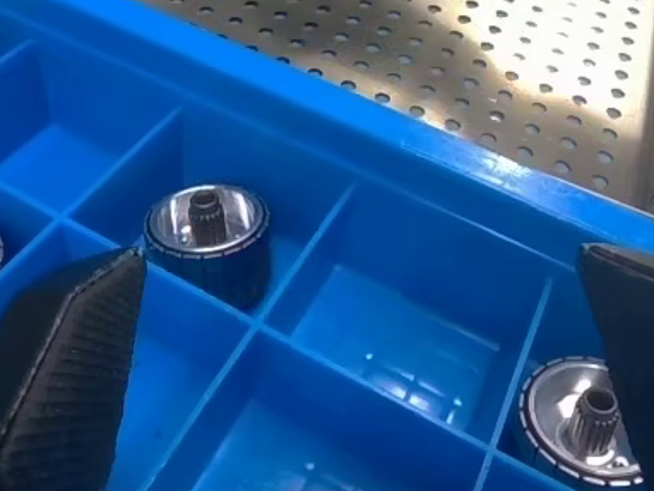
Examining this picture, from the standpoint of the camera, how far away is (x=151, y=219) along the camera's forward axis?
179 millimetres

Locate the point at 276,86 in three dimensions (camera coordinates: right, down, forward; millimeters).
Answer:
(-13, -41, 173)

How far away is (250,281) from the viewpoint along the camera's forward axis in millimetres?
181

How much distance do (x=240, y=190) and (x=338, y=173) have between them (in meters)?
0.029

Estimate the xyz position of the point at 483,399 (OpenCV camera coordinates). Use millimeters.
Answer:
(40, 40, 177)

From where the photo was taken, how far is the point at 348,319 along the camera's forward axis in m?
0.194

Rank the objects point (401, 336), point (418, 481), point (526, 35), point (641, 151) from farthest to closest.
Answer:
point (526, 35), point (641, 151), point (401, 336), point (418, 481)

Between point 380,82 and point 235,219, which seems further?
point 380,82

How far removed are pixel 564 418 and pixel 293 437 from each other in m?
0.065

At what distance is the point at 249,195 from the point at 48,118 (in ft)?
0.272

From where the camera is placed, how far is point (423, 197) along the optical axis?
171 mm

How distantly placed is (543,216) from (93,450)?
0.377 ft

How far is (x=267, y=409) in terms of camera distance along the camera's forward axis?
17.2 centimetres

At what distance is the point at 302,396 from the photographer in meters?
0.160

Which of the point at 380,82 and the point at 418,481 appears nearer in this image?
the point at 418,481

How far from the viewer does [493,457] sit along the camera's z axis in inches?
5.52

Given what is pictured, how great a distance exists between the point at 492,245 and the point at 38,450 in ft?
0.419

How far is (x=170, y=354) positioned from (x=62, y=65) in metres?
0.095

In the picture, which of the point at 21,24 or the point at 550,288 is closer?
the point at 550,288

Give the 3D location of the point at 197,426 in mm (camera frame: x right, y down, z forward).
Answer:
(-27, 38, 140)

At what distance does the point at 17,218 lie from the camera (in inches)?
6.52

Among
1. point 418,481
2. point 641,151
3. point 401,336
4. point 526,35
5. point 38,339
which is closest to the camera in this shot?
point 38,339

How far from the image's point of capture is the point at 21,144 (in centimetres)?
21.2
